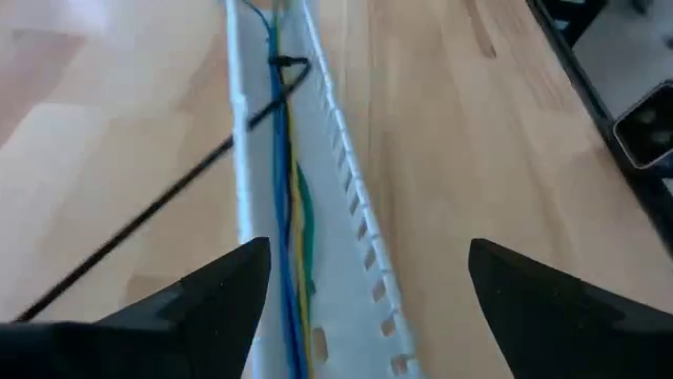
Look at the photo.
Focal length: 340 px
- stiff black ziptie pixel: x=158, y=205
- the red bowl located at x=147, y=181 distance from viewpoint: can't see any red bowl
